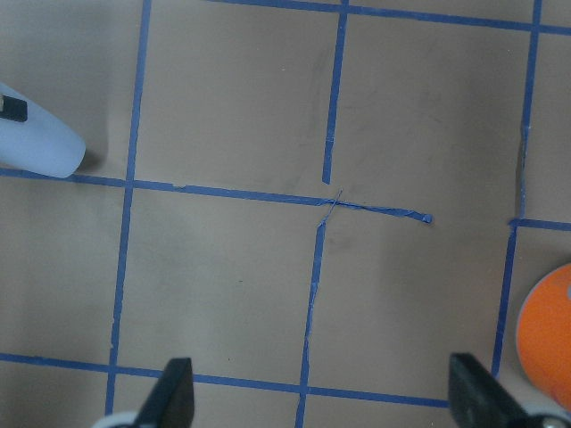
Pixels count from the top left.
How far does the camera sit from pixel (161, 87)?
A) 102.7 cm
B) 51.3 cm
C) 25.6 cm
B
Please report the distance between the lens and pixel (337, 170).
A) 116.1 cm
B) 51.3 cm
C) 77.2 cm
B
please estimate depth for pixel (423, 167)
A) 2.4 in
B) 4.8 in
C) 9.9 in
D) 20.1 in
D
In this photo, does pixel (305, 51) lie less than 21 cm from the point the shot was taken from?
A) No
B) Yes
A
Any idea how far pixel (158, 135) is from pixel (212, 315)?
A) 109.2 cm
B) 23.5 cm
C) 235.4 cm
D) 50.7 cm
B
